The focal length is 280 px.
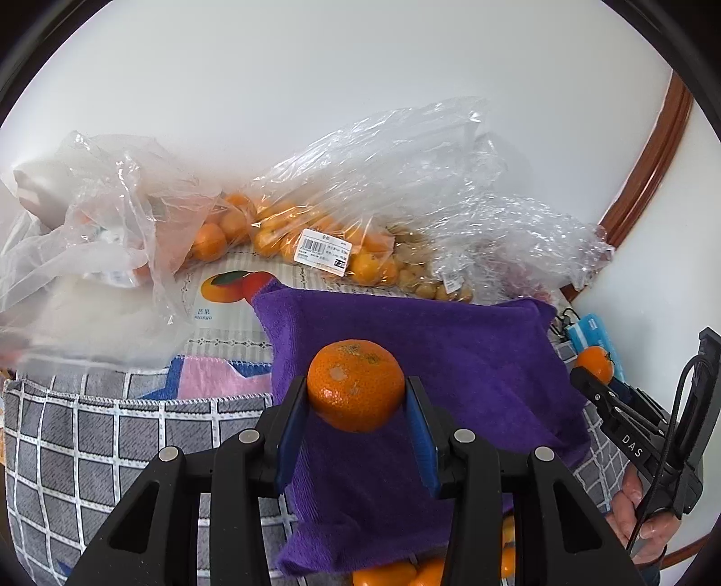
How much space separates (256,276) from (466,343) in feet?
0.786

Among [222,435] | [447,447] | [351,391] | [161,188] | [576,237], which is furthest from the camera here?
[576,237]

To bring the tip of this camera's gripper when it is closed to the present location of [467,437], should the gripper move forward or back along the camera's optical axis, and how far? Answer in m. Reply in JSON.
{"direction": "back", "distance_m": 0.056}

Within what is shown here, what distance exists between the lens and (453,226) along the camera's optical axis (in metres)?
0.303

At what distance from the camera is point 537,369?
30.6cm

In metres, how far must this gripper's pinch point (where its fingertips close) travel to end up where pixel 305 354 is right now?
0.075

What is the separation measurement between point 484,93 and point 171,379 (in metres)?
0.465

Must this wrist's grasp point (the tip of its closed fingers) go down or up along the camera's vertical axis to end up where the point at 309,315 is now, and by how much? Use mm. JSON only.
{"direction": "up", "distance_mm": 34}

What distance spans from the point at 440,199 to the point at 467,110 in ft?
0.406

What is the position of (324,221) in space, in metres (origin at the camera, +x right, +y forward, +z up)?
(-0.033, 0.279, 0.097)

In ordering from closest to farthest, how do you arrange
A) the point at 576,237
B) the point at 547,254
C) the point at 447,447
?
the point at 447,447, the point at 576,237, the point at 547,254

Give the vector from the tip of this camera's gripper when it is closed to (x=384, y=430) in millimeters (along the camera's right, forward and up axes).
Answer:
(23, 76, -58)

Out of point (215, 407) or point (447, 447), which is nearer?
point (447, 447)

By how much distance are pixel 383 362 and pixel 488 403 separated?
7.99 inches

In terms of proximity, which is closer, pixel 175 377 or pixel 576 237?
pixel 175 377

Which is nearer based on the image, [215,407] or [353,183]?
[215,407]

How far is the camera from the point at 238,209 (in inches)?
10.93

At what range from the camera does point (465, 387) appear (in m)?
0.259

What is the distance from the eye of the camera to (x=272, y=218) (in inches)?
10.73

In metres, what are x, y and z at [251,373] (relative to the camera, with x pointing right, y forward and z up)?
(-0.083, 0.206, -0.047)

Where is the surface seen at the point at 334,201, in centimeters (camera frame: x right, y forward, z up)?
(-2.2, 27.0, 11.6)

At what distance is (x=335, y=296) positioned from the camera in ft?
0.772

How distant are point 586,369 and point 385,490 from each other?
193 millimetres

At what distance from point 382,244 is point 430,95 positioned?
205mm

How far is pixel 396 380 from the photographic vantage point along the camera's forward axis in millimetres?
110

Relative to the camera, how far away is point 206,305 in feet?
0.748

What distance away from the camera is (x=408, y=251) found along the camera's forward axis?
12.75 inches
